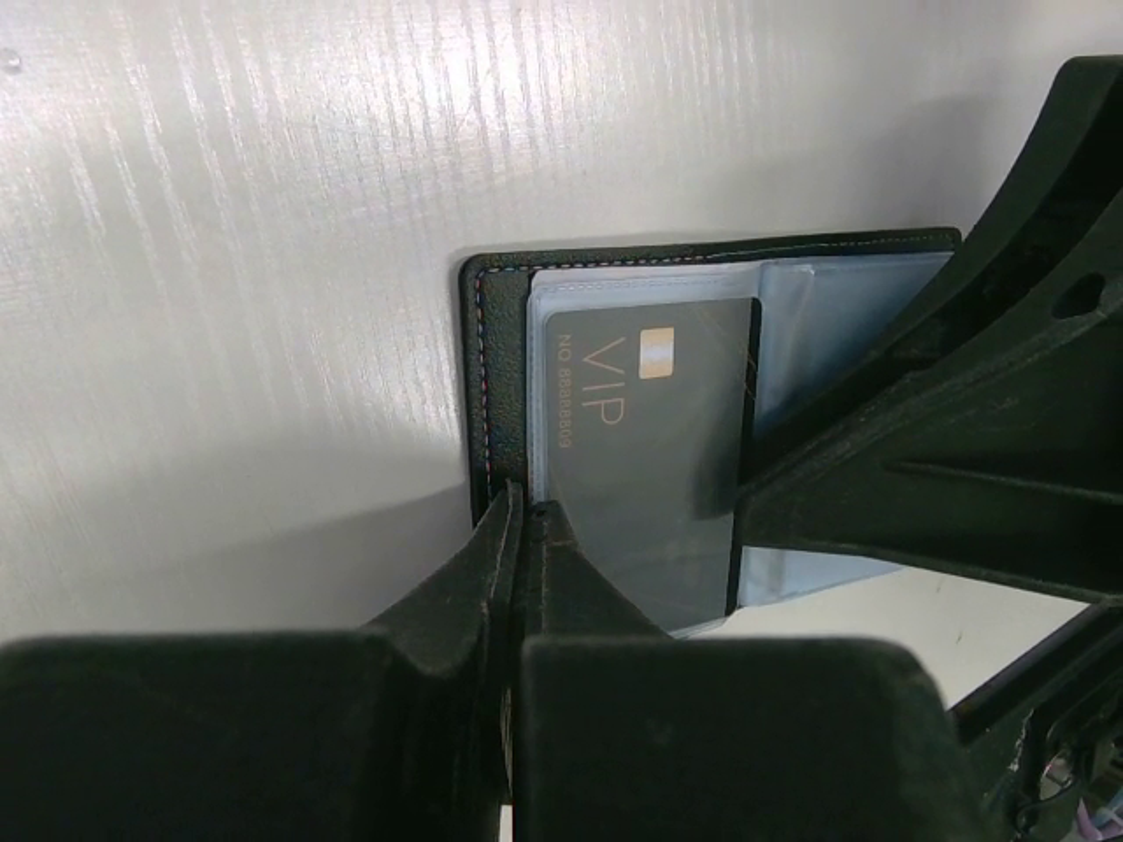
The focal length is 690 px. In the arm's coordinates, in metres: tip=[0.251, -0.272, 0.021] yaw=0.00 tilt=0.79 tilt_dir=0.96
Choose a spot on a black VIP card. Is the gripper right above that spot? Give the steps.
Black VIP card: pixel (650, 385)
Going straight down, the gripper lands at: (522, 505)
Offset right in the image ≈ 0.027 m
Offset up in the image ≈ 0.027 m
Image right, in the arm's axes = (cos(yaw), sin(yaw)) = (cos(0.00), sin(0.00)) = (1.000, 0.000)
Image up, in the arm's axes = (-sin(yaw), cos(yaw)) = (0.000, 1.000)
Move = offset right * image right + offset up * image up = 0.027 * (1.000, 0.000) + 0.027 * (0.000, 1.000) = (0.027, 0.027) m
Goal = tip + move = (0.251, -0.272) + (0.027, 0.027) = (0.278, -0.245) m
Distance to move = sqrt(0.027^2 + 0.027^2) = 0.038 m
Lined up (within 0.02 m)? 0.038 >= 0.02, so no
